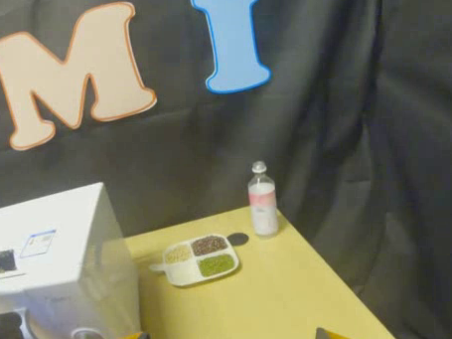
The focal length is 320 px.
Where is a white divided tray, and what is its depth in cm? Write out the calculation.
Position in the image: (185, 265)
Edges: (159, 271), (234, 250)
Size in the image = √((234 − 159)² + (271 − 250)²) = 78 px
Actual size ≈ 17.6 cm
Depth = focal length × actual size ÷ size in the image = 320 × 17.6 ÷ 78 = 72.2 cm
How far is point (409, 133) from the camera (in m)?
0.722
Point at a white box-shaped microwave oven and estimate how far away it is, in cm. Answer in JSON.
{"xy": [71, 285], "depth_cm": 33.0}
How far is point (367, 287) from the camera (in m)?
1.086
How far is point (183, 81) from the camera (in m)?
0.673
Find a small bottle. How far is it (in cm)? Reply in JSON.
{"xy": [264, 219], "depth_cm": 72.7}
